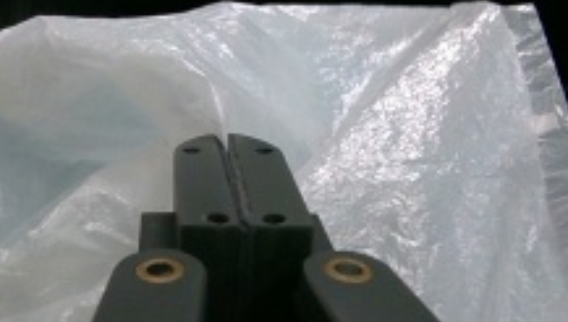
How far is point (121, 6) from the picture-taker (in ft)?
4.945

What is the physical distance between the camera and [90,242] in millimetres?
136

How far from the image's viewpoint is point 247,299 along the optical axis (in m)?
0.088

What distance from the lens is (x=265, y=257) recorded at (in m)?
0.087

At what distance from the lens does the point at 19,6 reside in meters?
1.514

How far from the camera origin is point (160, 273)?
7.3cm

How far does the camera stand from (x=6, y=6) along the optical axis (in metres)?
1.572

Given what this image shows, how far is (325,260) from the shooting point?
0.079 m
